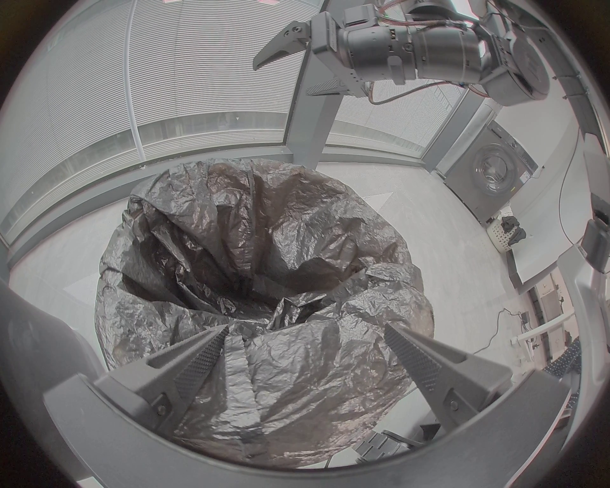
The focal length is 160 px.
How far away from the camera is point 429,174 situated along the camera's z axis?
1278mm

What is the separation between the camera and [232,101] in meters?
0.386

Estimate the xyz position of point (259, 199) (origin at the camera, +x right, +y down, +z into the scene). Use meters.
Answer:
(-0.047, -0.047, 0.165)

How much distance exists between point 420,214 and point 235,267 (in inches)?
33.94

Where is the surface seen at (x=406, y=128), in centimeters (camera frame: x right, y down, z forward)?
(67.6, -78.3, 85.2)

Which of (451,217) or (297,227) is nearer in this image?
(297,227)

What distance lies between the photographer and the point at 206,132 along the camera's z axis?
0.420 metres

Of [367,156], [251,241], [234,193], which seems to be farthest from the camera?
[367,156]

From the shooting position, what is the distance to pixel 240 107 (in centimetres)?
41.3

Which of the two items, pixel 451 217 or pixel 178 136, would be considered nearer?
pixel 178 136

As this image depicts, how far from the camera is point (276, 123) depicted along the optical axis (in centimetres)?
52.4

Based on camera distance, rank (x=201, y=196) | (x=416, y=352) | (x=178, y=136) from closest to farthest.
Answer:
(x=416, y=352), (x=201, y=196), (x=178, y=136)

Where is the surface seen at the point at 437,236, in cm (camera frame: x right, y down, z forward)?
(63.8, -4.2, 66.7)

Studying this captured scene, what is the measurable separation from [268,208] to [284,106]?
1.805ft

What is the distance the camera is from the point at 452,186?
4.322 feet

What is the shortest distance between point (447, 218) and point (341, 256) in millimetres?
1120

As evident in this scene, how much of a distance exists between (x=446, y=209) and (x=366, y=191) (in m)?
0.782

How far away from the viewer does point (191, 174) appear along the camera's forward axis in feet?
0.378

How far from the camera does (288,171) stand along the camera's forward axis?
16.2 centimetres

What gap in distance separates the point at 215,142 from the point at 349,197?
0.554 m

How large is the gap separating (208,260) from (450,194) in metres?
1.861

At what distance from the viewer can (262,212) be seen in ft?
0.572
